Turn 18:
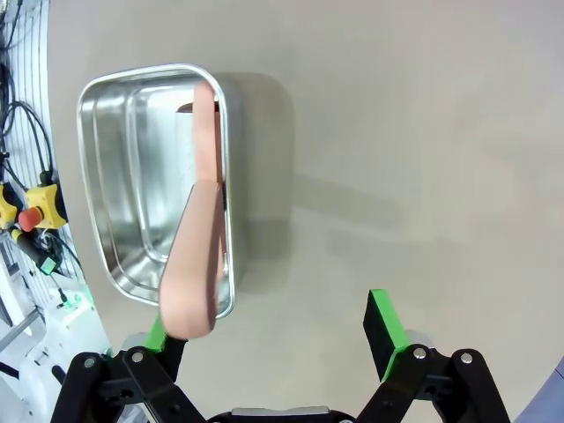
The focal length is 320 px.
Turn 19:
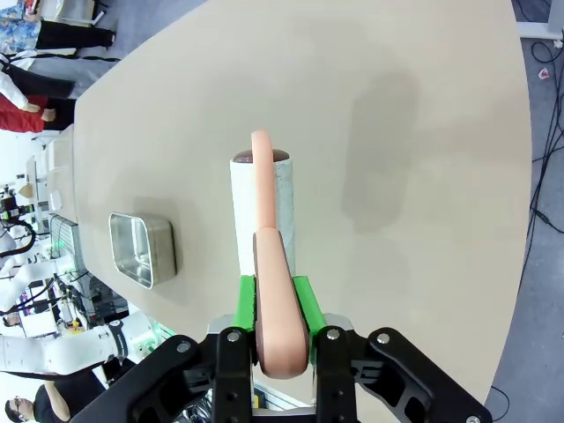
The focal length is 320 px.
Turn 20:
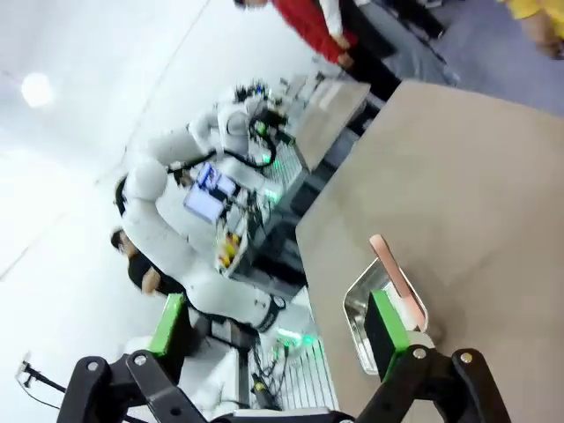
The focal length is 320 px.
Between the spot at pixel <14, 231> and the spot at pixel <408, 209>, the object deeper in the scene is the spot at pixel <14, 231>.
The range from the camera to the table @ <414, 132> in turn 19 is 27.3 cm.
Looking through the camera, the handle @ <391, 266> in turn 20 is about 39.9 cm away.
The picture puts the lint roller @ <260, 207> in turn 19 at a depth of 17.9 cm.
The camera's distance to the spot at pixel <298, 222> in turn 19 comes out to 37.0 cm.
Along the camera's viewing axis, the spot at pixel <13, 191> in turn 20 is 278.6 cm out.
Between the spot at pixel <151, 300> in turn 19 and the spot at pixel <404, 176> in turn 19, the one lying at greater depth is the spot at pixel <151, 300> in turn 19.
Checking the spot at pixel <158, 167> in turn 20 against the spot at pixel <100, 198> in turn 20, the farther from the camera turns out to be the spot at pixel <100, 198> in turn 20.
